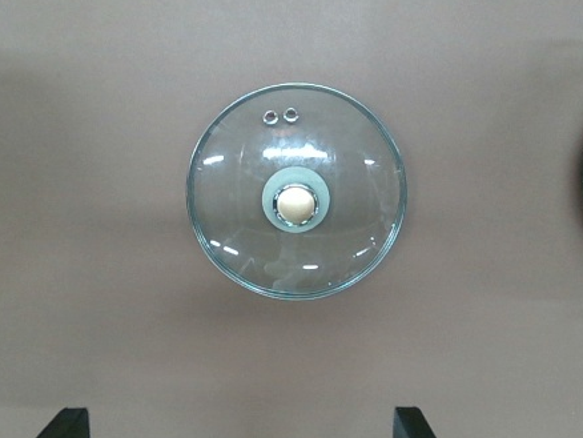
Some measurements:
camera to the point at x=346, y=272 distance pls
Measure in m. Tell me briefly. Its depth is about 0.583 m.
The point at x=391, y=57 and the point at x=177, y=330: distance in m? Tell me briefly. That's roughly 0.386 m.
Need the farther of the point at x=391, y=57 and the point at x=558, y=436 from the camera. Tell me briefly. The point at x=558, y=436 lies farther out.
